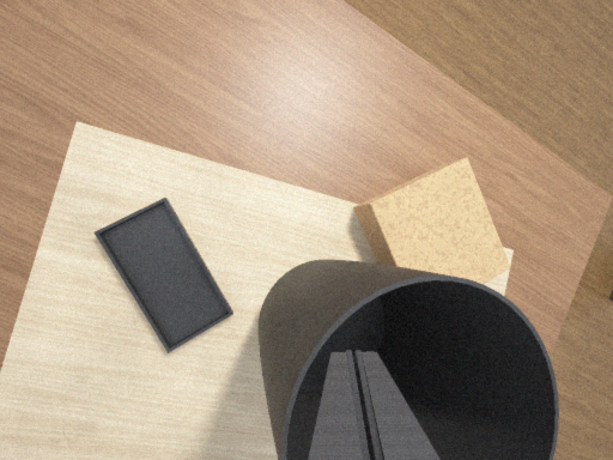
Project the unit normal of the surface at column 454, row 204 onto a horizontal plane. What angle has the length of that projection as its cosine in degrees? 90°
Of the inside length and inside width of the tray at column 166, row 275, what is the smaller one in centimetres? 5.3 cm
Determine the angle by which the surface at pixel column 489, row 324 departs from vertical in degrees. 1°
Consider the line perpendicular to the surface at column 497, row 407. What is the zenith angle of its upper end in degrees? 89°
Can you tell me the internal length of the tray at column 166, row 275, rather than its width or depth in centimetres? 10.5 cm
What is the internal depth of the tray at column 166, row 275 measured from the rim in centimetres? 0.8 cm
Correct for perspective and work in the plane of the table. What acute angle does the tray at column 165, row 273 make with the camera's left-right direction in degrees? 61°
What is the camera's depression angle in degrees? 77°
